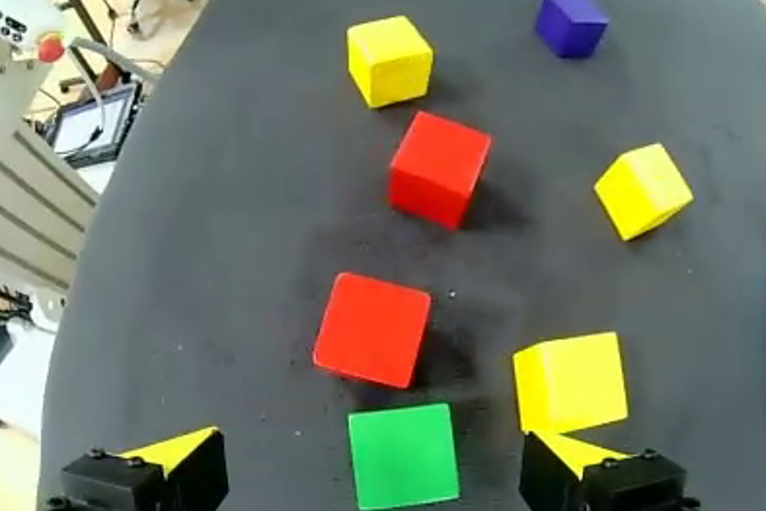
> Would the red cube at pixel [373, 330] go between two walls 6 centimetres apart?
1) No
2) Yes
2)
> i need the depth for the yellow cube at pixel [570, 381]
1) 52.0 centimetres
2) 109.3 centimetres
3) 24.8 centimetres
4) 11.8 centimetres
4)
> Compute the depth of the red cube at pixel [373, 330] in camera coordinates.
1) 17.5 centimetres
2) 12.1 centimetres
2)
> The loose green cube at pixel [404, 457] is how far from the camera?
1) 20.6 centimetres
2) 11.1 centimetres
2)
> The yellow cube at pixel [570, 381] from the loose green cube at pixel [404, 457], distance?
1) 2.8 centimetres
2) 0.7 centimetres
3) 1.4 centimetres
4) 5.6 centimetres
4)
